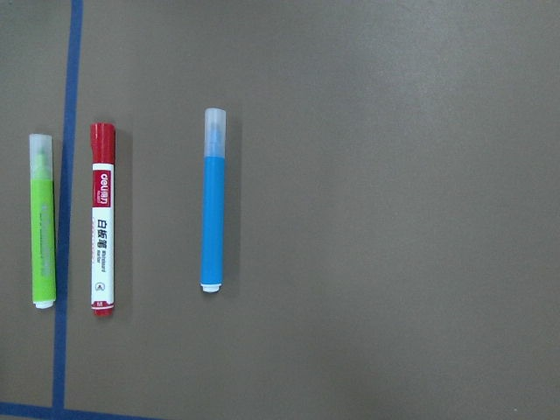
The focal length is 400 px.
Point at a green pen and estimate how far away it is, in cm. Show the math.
Pixel: (39, 142)
Opposite edges: (40, 134), (44, 308)
Apparent span = sqrt((44 - 40)^2 + (308 - 134)^2) = 174 px
Real span ≈ 13.4 cm
Distance from the camera = focal length * real span / apparent span = 400 * 13.4 / 174 = 30.8 cm
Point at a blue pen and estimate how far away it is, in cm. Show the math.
Pixel: (214, 117)
Opposite edges: (211, 292), (215, 109)
Apparent span = sqrt((215 - 211)^2 + (292 - 109)^2) = 183 px
Real span ≈ 13.4 cm
Distance from the camera = focal length * real span / apparent span = 400 * 13.4 / 183 = 29.3 cm
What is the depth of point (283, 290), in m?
0.30
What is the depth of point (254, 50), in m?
0.30
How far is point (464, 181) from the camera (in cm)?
28.4
